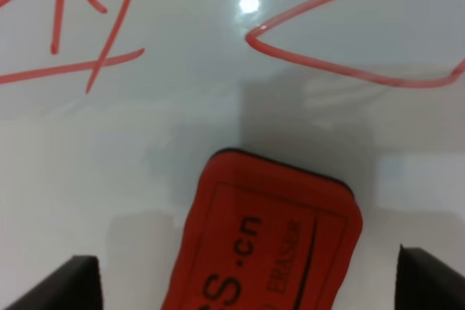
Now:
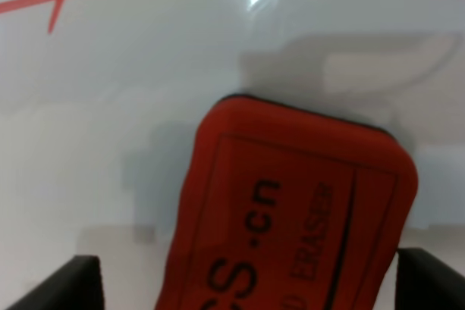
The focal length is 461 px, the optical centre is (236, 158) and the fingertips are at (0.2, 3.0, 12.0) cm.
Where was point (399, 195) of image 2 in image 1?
[347, 232]
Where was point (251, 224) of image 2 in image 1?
[238, 249]
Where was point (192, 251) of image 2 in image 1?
[192, 268]
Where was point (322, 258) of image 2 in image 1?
[290, 276]
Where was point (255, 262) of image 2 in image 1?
[240, 277]
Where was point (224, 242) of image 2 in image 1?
[217, 262]
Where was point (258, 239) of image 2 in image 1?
[243, 260]
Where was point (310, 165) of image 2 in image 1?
[282, 205]
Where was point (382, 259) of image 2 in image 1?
[336, 279]
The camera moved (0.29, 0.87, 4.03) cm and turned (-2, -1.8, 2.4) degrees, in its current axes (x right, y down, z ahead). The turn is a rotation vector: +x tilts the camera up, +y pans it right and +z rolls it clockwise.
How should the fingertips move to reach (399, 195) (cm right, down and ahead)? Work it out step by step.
Match in image 1: (347, 232)
Lens distortion: small
Without the rotation = (347, 232) rotated by (2, 1.8, -2.4) degrees = (365, 211)
Disparity in x = 365 − 399 = -34 px
Pixels from centre = 365 − 236 = 129 px
Depth = (focal length × move right − pixels from centre × move ahead) ÷ disparity = (461 × 0.29 − 129 × 4.03) ÷ (-34) = (133.69 − 519.87) ÷ (-34) = -386.18 ÷ (-34) = 11.4 cm
Right of the camera = (x − centre x) × depth ÷ focal length = (399 − 236) × 11.4 ÷ 461 = 4.0 cm
Down from the camera = (y − centre y) × depth ÷ focal length = (195 − 158) × 11.4 ÷ 461 = 0.9 cm
From the fingertips = (right, down, depth) − fingertips = (4.0, 0.9, 11.4) − (0.2, 3.0, 12.0) = (3.8, -2.1, -0.6) cm
Is that point where the fingertips would close? no
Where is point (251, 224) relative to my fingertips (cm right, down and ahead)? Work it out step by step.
Match in image 1: (238, 249)
Lens distortion: small
Without the rotation = (238, 249) rotated by (2, 1.8, -2.4) degrees = (256, 232)
Disparity in y = 232 − 224 = 8 px, too small to triangulate
Depth by eye ≈ 12.6 cm
Right of the camera = (x − centre x) × depth ÷ focal length = (251 − 236) × 12.6 ÷ 461 = 0.4 cm
Down from the camera = (y − centre y) × depth ÷ focal length = (224 − 158) × 12.6 ÷ 461 = 1.8 cm
From the fingertips = (right, down, depth) − fingertips = (0.4, 1.8, 12.6) − (0.2, 3.0, 12.0) = (0.2, -1.2, 0.6) cm
Is that point where the fingertips would close? maybe
